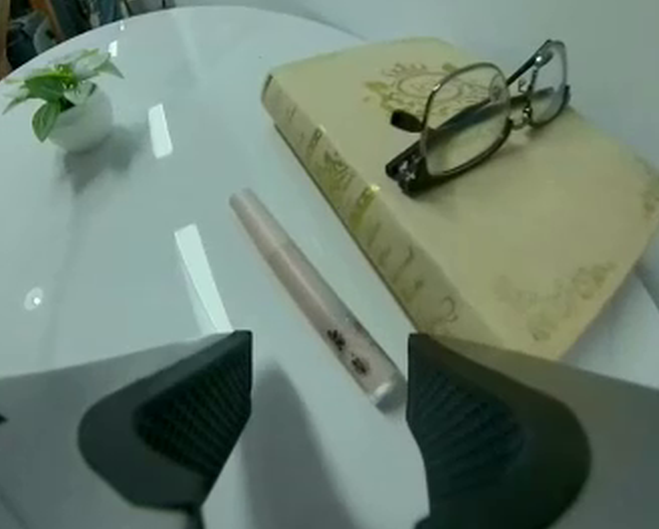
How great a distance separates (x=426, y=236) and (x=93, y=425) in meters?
0.108

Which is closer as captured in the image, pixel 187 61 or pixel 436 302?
pixel 436 302

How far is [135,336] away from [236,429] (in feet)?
0.232

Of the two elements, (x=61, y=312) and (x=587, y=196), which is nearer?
(x=587, y=196)

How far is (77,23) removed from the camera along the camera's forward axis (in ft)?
6.798

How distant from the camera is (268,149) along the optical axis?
198mm

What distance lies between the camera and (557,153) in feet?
0.409

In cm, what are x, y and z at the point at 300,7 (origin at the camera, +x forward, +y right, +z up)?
(37.8, -4.8, 41.4)

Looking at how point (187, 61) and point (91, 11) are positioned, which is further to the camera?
point (91, 11)

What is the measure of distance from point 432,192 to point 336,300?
59 mm

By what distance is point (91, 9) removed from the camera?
203.6cm

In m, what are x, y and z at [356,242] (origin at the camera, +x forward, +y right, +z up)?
(0.158, 0.014, 0.011)

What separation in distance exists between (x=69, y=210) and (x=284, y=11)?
1.680 feet

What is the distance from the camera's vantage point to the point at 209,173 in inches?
7.35

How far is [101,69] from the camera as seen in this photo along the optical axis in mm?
164

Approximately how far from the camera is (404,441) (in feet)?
0.373

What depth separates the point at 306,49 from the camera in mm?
294
